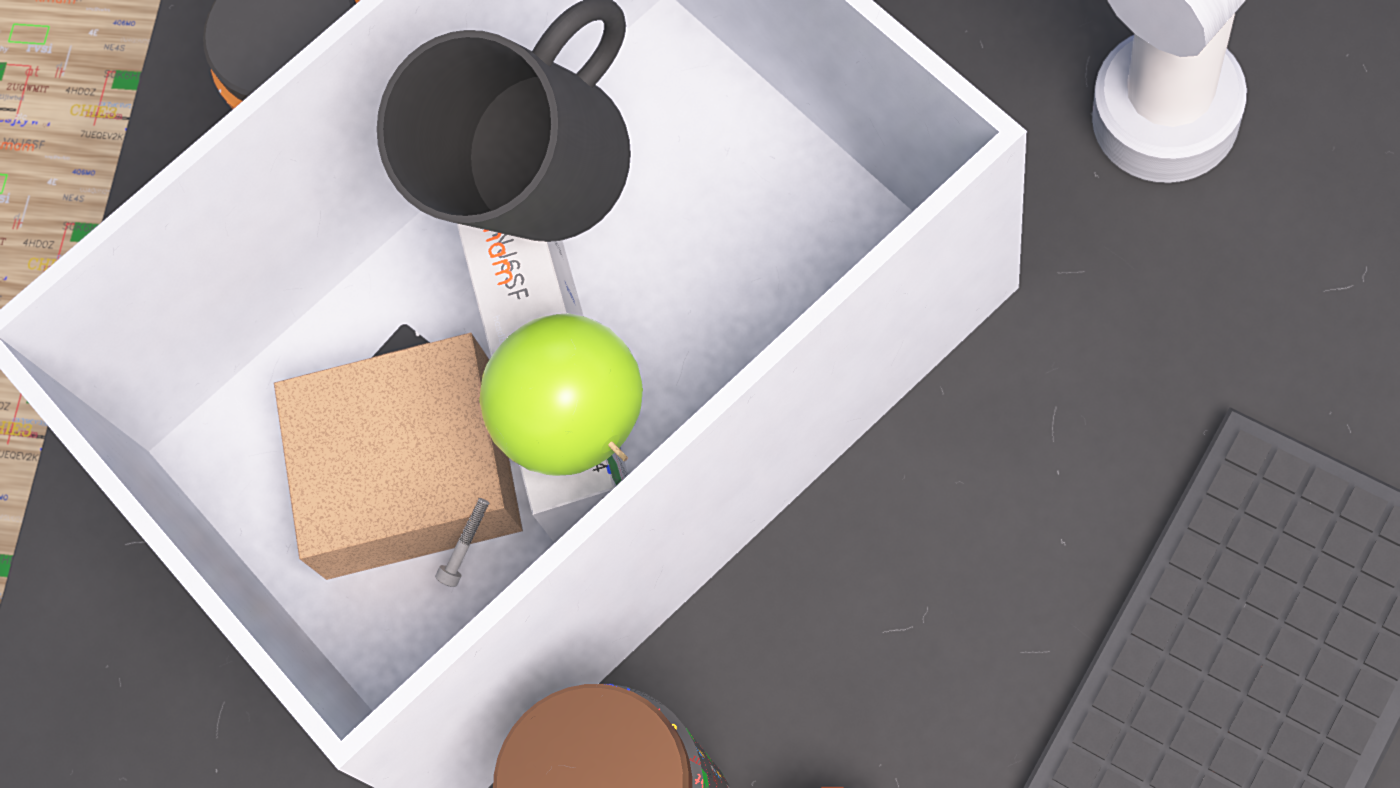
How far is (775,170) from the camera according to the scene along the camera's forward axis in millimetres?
1006

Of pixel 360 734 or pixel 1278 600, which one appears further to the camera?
pixel 1278 600

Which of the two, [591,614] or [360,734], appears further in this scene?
[591,614]

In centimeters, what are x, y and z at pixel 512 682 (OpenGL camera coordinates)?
(-8.1, -12.4, -83.8)

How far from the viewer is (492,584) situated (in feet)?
3.124

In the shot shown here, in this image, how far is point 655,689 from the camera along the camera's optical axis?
3.041 feet

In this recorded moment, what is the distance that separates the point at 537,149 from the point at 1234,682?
39.9 centimetres

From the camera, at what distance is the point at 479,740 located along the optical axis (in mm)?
862

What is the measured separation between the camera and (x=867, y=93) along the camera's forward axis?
91.0 centimetres

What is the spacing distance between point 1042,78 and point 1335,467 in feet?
0.824

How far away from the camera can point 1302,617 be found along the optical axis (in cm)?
88.1

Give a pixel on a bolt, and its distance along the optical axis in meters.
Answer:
(462, 546), 0.916 meters

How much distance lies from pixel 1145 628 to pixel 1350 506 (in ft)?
0.362

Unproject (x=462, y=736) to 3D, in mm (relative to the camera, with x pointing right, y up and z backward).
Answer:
(-102, -148, -841)

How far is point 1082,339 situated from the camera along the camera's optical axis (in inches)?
37.66

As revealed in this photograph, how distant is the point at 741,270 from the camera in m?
0.990

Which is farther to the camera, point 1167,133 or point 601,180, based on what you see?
point 1167,133

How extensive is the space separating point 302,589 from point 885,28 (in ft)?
1.299
